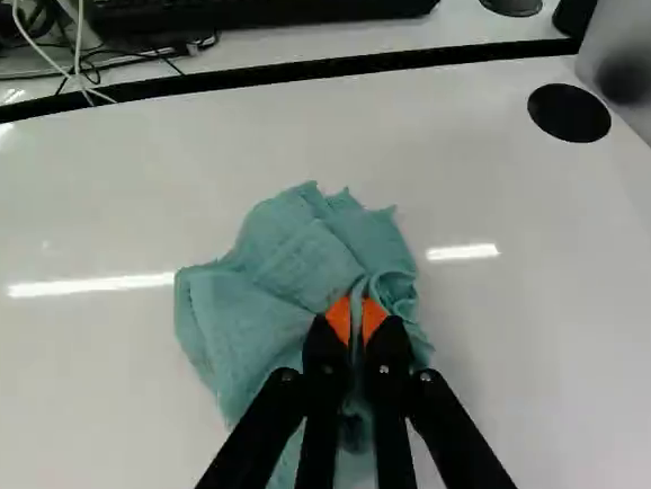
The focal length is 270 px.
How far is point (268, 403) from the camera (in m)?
0.110
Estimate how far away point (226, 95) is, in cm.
31.7
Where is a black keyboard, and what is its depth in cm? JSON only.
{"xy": [130, 9], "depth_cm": 32.4}
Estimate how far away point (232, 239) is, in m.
0.247
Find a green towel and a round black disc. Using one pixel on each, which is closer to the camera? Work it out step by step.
Green towel: at (310, 247), depth ≈ 19.0 cm
Round black disc: at (567, 112), depth ≈ 29.3 cm
Depths: 19.0 < 29.3
Answer: green towel
